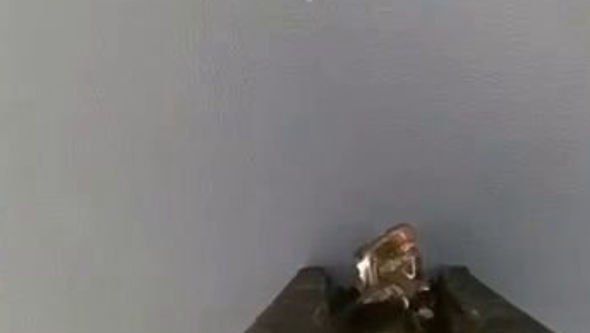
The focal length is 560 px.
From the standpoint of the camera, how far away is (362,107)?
0.305 feet

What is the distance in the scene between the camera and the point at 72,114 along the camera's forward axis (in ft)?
0.328

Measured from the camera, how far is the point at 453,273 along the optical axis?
9.5 centimetres

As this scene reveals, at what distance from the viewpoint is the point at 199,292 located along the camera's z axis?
105 millimetres

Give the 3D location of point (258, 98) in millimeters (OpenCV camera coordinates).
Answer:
(-6, -11, 95)

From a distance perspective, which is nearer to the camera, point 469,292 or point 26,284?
point 469,292

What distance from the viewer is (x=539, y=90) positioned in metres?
0.089

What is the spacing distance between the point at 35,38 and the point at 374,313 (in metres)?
0.074

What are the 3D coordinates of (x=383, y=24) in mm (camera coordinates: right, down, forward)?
(14, -22, 90)

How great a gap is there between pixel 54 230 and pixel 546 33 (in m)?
0.093

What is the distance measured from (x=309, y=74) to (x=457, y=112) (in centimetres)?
2.5

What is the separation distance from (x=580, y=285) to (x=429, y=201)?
0.104 feet

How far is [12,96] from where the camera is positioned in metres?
0.101

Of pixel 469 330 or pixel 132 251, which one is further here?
pixel 132 251

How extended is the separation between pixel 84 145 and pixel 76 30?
0.019 m

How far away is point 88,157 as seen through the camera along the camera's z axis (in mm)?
102

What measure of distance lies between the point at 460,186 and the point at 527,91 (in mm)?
19

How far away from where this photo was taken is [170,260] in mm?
104

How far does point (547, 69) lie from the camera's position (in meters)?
0.088

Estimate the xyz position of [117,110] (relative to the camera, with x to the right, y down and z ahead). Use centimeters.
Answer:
(-3.0, -0.9, 9.9)
